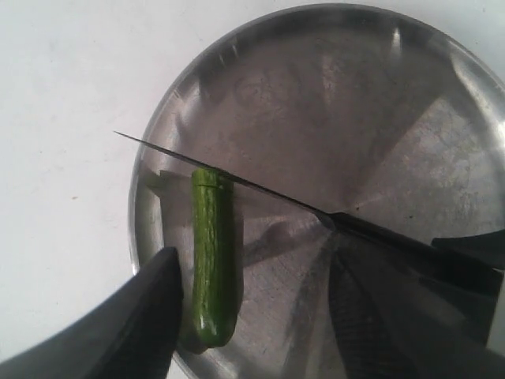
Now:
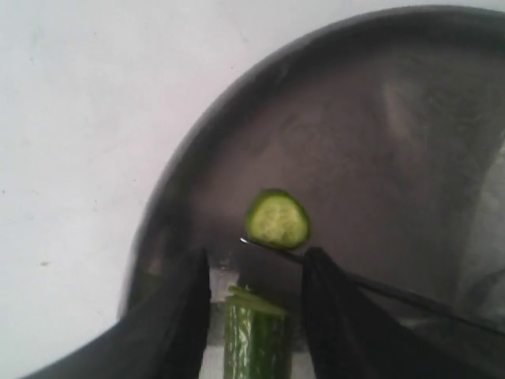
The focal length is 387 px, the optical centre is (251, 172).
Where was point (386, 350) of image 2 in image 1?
on the gripper
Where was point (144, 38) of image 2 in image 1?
[128, 40]
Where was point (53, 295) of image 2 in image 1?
[81, 221]
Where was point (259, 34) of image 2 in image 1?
[211, 33]
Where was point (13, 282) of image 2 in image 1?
[51, 215]
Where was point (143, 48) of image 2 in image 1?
[128, 48]
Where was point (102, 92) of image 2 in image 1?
[102, 81]
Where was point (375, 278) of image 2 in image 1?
[300, 195]
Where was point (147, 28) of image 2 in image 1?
[130, 33]
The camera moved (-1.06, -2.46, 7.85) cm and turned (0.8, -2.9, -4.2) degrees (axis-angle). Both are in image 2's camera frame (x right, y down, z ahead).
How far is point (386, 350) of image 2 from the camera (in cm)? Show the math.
Same point in image 1: it moves with the camera, so can't triangulate
Depth by eye ~ 6.9 cm
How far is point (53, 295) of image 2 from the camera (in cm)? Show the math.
Same point in image 1: (81, 221)
Lens distortion: small
Without the rotation = (81, 221) rotated by (-0.8, 2.9, 4.2) degrees = (100, 214)
Parallax in y = 214 - 295 = -81 px
Pixels from centre = 214 - 172 = 42 px
Depth = (focal length * move down - pixels from centre * move ahead) / parallax = (387 * (-2.46) - 42 * 7.85) / (-81) = (-952.02 - 329.7) / (-81) = -1281.72 / (-81) = 15.8 cm
